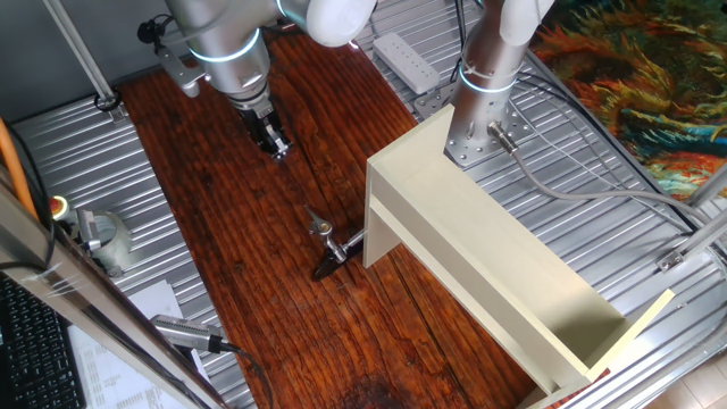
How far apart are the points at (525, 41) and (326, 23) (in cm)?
53.4
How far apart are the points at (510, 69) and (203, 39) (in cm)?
64.2
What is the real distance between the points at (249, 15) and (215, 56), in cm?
7.0
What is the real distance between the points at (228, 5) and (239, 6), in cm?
1.4
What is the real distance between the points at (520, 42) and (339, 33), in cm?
49.6
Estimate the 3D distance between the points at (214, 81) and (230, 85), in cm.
2.4
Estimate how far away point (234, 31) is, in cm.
67.4
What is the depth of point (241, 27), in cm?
67.9
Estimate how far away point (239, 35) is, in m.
0.684
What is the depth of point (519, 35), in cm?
98.0
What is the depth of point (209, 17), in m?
0.639
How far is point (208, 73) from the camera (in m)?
0.740
